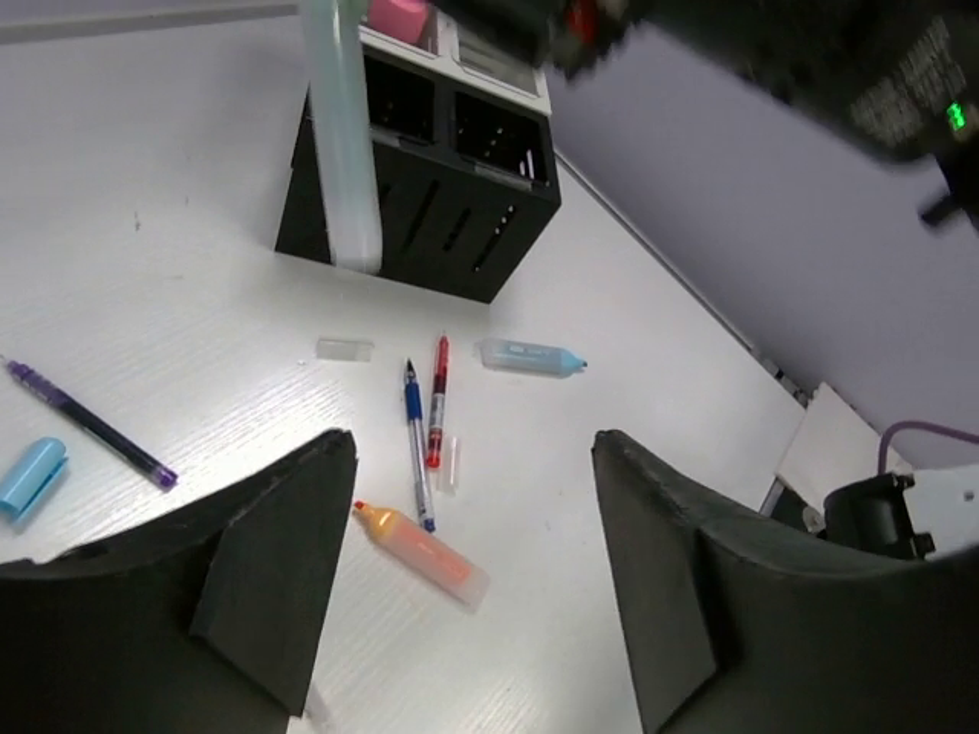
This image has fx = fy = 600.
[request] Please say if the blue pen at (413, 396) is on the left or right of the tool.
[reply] Left.
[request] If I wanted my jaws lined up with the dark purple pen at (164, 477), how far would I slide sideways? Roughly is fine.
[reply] 0.19 m left.
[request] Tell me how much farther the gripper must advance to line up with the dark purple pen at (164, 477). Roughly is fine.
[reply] Approximately 0.09 m.
